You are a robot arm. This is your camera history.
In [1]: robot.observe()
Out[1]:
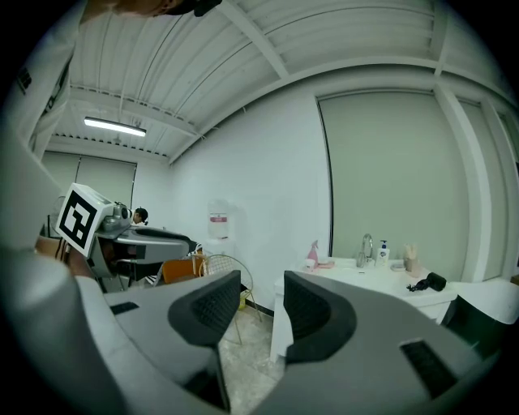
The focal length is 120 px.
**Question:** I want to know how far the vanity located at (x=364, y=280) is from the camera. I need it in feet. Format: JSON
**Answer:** {"result_ft": 2.1}

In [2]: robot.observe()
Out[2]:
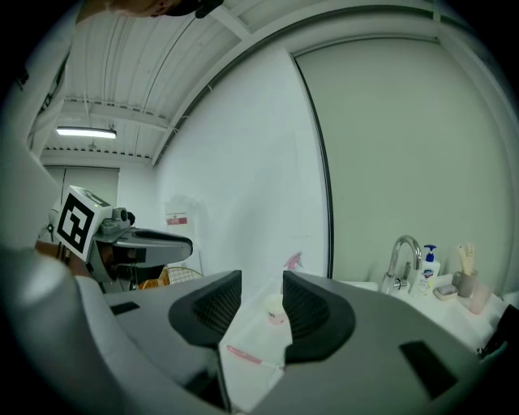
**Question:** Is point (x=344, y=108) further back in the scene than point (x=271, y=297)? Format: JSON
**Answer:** {"result": true}

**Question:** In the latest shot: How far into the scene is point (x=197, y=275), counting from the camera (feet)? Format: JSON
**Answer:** {"result_ft": 3.2}

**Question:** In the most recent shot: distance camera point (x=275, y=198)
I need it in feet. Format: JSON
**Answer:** {"result_ft": 2.0}

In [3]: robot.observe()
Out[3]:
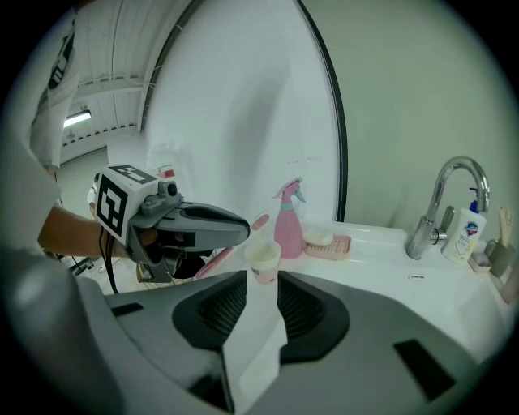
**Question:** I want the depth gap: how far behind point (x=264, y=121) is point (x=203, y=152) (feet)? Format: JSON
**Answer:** {"result_ft": 1.0}

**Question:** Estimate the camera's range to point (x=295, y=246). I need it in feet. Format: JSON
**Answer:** {"result_ft": 1.0}

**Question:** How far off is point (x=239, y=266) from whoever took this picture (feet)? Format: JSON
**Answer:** {"result_ft": 1.0}

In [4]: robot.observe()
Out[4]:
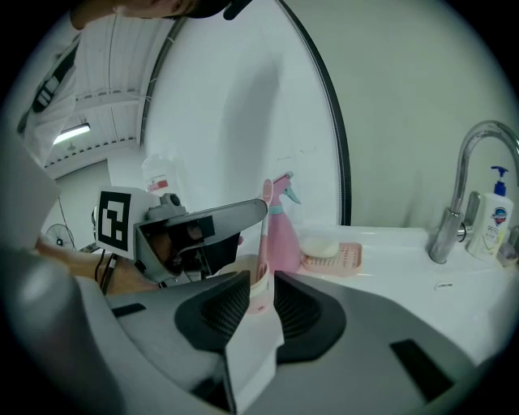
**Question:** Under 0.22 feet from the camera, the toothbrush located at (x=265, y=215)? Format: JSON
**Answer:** {"result": false}

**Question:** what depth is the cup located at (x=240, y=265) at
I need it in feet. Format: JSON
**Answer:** {"result_ft": 0.6}

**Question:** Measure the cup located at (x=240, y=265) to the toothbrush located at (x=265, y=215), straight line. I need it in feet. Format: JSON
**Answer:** {"result_ft": 0.3}

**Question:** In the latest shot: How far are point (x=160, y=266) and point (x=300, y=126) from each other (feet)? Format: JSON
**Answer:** {"result_ft": 1.2}

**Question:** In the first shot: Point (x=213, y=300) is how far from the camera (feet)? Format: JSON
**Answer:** {"result_ft": 0.2}

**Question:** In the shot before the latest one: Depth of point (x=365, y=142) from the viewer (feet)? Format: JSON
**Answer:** {"result_ft": 1.0}

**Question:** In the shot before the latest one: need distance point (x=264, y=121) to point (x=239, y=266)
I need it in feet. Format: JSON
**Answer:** {"result_ft": 1.6}

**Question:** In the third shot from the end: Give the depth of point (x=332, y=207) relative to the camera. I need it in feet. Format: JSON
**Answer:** {"result_ft": 1.9}

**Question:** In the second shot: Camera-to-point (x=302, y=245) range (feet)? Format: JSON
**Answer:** {"result_ft": 1.7}

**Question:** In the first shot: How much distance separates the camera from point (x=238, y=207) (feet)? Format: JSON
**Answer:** {"result_ft": 4.9}

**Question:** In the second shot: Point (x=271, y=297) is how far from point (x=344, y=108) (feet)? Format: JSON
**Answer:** {"result_ft": 3.3}

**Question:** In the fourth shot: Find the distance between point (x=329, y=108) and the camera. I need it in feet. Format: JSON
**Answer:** {"result_ft": 0.8}

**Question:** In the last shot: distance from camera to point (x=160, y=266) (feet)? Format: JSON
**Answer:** {"result_ft": 0.3}

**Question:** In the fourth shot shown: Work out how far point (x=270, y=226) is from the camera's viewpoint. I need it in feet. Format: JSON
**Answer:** {"result_ft": 0.8}

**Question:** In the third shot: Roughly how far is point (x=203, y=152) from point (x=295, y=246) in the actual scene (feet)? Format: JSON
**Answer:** {"result_ft": 2.4}

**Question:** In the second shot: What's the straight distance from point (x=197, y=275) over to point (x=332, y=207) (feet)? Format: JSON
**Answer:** {"result_ft": 3.9}

